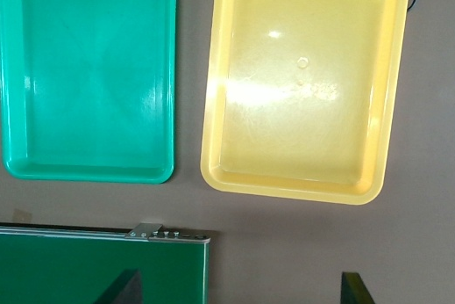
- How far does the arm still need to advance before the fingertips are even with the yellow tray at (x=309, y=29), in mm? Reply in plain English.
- About 355 millimetres along the axis.
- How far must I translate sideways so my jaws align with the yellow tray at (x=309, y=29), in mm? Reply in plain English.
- I'd say 75 millimetres to the right.
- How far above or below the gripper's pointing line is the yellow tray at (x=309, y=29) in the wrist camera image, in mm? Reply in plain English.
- Jog 204 millimetres up.
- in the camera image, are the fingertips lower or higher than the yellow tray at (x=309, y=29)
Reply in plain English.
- In the camera image, the fingertips appear lower than the yellow tray at (x=309, y=29).
